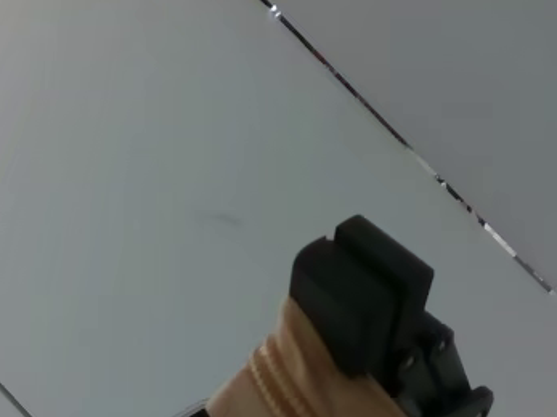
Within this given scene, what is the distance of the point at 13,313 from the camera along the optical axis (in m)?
0.788

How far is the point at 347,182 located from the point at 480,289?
14.9cm

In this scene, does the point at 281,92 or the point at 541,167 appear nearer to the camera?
the point at 541,167

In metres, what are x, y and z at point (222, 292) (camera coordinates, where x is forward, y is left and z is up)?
(0.816, 0.047, -0.071)

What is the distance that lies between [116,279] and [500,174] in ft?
1.069

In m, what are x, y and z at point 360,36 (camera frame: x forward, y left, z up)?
(0.814, -0.067, 0.141)

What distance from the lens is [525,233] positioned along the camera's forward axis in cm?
82.5

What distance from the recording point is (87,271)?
80.4 centimetres

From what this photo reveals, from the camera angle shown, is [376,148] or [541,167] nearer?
[541,167]

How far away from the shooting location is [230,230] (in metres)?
0.829

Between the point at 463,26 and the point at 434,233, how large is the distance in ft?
0.684

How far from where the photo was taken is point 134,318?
800 mm

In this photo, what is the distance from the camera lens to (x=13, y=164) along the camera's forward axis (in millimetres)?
817

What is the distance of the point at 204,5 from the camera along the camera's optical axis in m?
0.874

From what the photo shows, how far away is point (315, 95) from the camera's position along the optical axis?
0.868 meters

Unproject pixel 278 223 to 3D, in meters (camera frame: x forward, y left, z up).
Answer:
(0.837, 0.000, -0.013)

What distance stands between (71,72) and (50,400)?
0.920 feet

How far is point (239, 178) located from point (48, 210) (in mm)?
164

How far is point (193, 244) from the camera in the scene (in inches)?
32.36

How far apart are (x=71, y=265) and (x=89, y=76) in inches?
6.57
